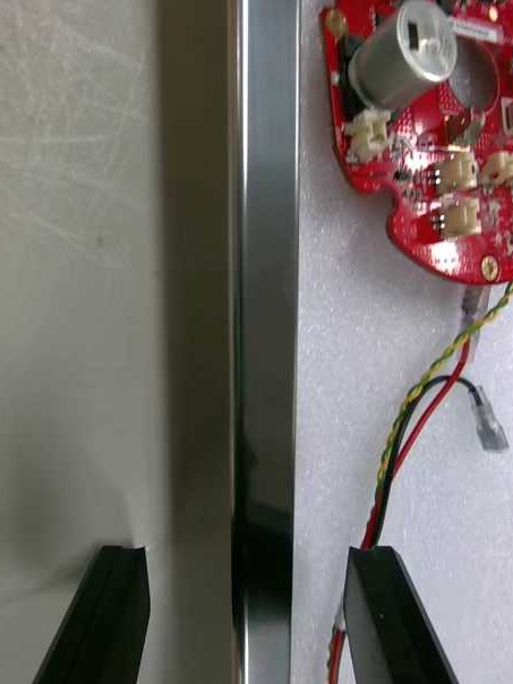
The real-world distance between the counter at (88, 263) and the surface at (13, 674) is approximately 9.4 centimetres.
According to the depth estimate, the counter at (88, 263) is 9.3 centimetres from the camera.
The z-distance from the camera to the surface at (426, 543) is 15.5 centimetres.
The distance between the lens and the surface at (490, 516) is 16.9 centimetres.
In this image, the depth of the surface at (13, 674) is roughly 9.8 centimetres.
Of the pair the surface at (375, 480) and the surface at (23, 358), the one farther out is the surface at (375, 480).
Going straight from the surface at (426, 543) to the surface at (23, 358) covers 14.1 centimetres.
